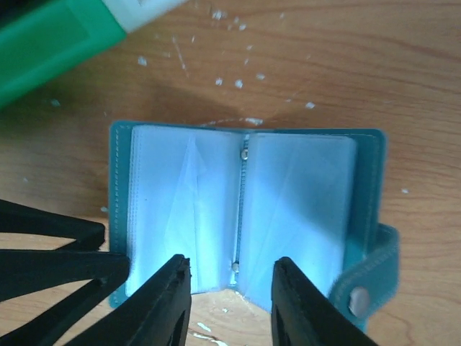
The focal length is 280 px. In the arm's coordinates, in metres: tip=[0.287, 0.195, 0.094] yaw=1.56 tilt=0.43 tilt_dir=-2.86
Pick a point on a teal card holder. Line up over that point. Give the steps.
Teal card holder: pixel (364, 282)
Spot straight below the gripper: (249, 222)
Error right in the image ≈ 0.044 m
Error up in the image ≈ -0.007 m
Image right, in the arm's axes = (cos(yaw), sin(yaw)) = (cos(1.56), sin(1.56)) = (0.011, 1.000)
Image up, in the arm's axes = (-sin(yaw), cos(yaw)) = (-1.000, 0.011)
Move = error right × image right + error up × image up = 0.044 × (0.011, 1.000) + (-0.007) × (-1.000, 0.011) = (0.007, 0.044) m
New position = tip + move = (0.287, 0.195) + (0.007, 0.044) = (0.294, 0.239) m
Length of the move = √(0.007² + 0.044²) = 0.045 m
Lined up already (within 0.02 m)? 0.045 ≥ 0.02, so no
